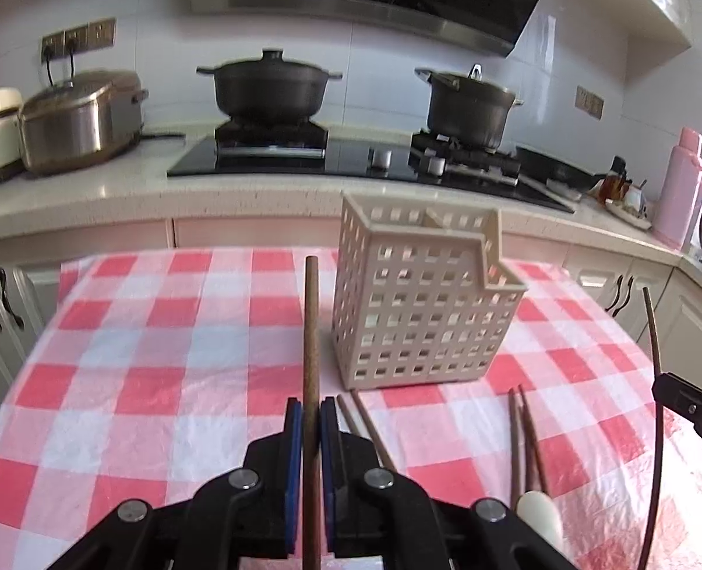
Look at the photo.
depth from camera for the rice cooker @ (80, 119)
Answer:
Around 488mm.
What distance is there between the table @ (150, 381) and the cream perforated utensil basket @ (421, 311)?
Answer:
Around 229mm.
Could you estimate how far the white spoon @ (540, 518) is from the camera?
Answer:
Around 182mm.
